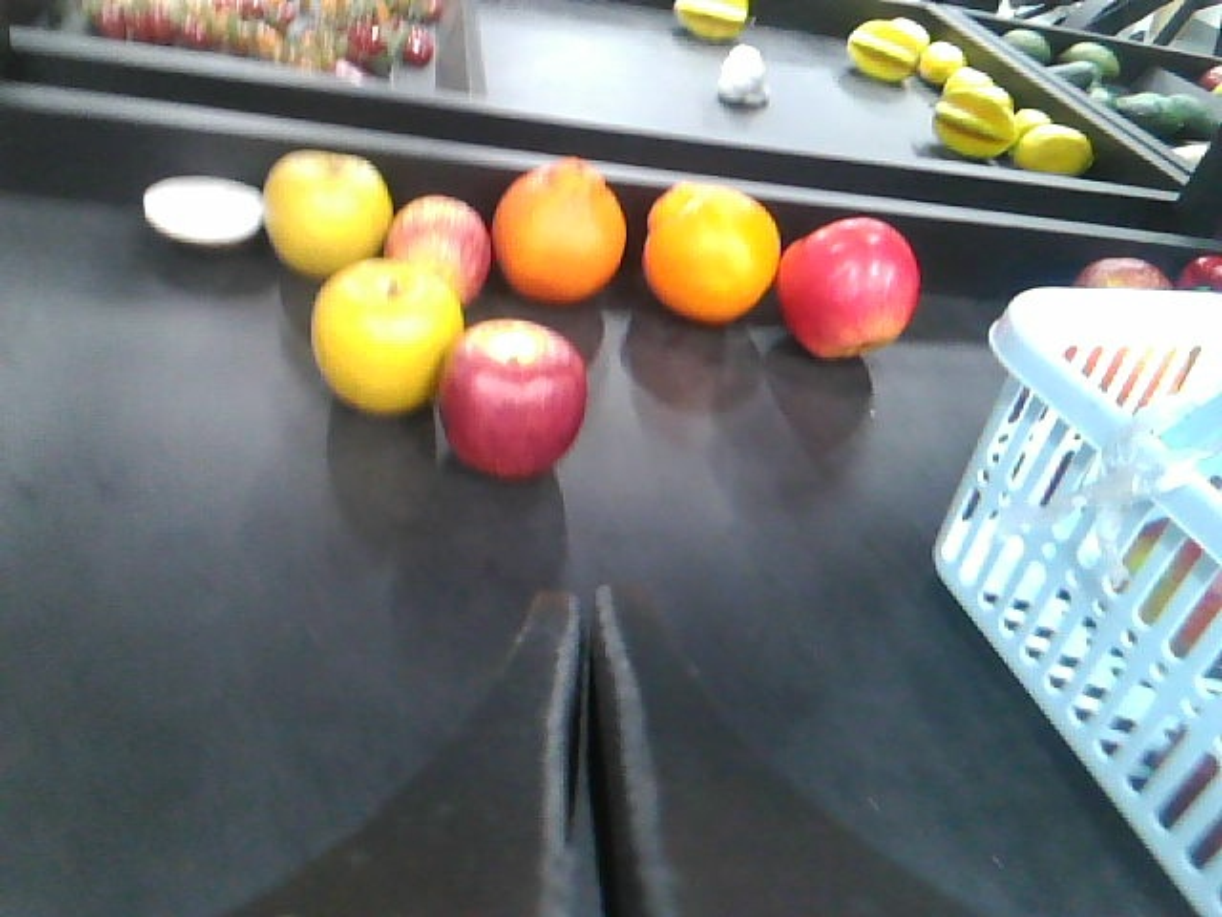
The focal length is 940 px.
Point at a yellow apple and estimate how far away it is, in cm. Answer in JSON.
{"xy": [329, 209], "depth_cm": 60.4}
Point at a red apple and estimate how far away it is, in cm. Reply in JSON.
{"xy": [510, 396], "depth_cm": 47.2}
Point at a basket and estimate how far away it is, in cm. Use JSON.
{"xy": [1079, 539], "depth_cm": 38.6}
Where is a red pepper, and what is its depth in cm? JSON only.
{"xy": [1203, 272], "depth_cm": 79.9}
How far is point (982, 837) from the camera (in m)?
0.383
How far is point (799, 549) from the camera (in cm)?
50.9
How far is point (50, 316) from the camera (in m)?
0.559
